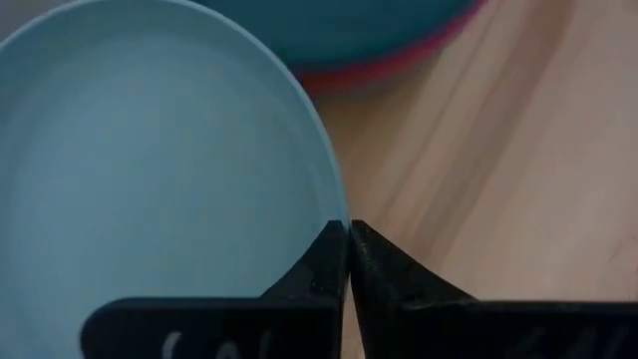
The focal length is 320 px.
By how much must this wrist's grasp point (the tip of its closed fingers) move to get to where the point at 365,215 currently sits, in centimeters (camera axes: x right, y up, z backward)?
(1.9, -0.3, -10.8)

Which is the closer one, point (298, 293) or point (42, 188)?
point (298, 293)

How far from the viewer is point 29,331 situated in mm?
148

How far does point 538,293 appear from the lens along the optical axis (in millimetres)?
205

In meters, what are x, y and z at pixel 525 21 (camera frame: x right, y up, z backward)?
(0.149, 0.118, -0.233)

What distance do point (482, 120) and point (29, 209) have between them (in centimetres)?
26.8

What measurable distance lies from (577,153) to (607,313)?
0.234 m

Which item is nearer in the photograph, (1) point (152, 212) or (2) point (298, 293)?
(2) point (298, 293)

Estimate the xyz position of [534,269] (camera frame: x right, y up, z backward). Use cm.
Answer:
(13.8, -5.6, -20.8)

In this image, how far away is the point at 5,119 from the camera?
0.477 feet

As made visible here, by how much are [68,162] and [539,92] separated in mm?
287

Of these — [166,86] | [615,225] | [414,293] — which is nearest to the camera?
[414,293]

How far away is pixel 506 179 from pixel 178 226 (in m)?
0.204

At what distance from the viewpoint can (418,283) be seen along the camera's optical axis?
0.212 ft

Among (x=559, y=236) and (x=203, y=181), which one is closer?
(x=203, y=181)

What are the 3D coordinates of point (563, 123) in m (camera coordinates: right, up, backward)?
(0.167, 0.041, -0.221)

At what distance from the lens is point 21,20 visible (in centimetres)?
25.9

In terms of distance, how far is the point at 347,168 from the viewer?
223mm

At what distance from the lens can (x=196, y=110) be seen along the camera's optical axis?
13.8 cm

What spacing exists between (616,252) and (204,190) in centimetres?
25.4

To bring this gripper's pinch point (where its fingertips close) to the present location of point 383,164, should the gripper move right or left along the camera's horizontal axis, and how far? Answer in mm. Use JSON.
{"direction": "right", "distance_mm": 32}

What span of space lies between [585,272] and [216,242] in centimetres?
22.8

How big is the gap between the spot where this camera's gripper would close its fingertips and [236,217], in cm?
5.6

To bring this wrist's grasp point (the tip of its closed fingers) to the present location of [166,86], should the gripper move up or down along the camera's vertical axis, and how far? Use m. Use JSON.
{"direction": "up", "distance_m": 0.061}

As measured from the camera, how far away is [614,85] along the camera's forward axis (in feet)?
0.732

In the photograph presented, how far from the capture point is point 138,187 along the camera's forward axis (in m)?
0.146

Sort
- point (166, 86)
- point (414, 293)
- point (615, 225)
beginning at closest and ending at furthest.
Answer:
point (414, 293) → point (166, 86) → point (615, 225)
